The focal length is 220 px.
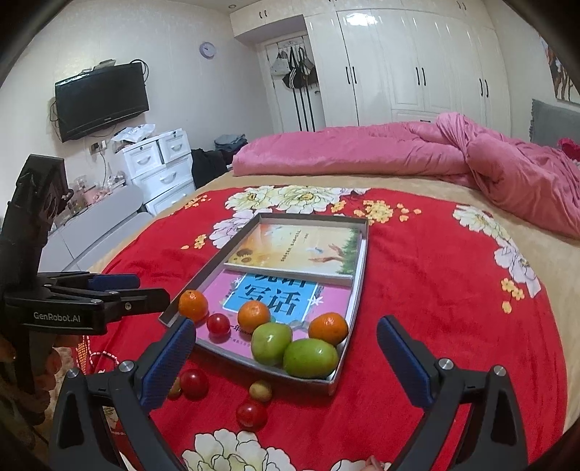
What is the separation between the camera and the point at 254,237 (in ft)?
1.368

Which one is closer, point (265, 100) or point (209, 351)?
point (209, 351)

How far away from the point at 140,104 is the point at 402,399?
2061mm

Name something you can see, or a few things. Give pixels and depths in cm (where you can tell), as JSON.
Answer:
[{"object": "wall TV", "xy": [101, 99]}, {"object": "grey tray", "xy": [331, 385], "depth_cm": 16.0}, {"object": "red cherry tomato", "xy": [218, 323], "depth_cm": 24.1}]

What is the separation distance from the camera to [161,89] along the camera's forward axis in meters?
1.368

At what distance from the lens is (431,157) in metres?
0.562

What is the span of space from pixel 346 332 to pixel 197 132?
7.799ft

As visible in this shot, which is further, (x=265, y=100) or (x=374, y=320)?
(x=265, y=100)

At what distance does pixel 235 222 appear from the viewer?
0.489 meters

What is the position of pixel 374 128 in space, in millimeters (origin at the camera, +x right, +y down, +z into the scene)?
(462, -667, 988)

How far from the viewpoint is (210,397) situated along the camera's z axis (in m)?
0.187

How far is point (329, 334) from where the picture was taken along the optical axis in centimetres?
19.8

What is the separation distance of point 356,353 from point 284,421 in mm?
100

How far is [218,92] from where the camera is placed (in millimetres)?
1998

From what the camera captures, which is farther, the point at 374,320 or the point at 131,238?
the point at 131,238

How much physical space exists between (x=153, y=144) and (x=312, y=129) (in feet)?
8.189

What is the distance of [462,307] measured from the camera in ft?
0.684

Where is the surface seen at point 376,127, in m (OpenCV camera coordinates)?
(0.475, -0.676, 0.988)
